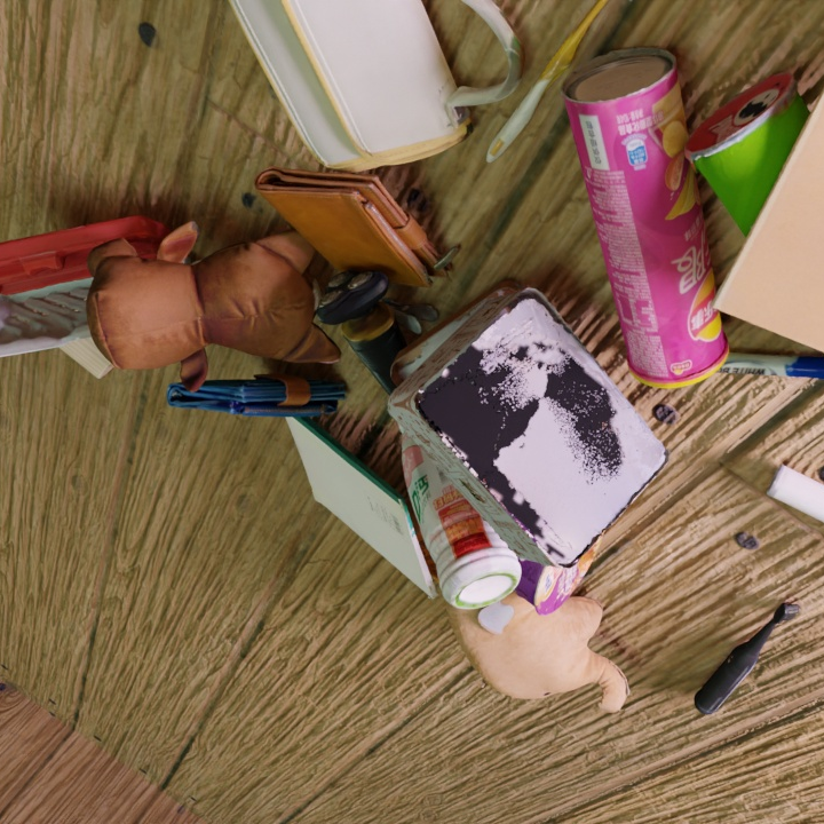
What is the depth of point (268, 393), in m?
0.958
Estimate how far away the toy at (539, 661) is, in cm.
104.6
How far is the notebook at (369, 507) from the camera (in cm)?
105.2
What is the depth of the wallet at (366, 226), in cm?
79.3
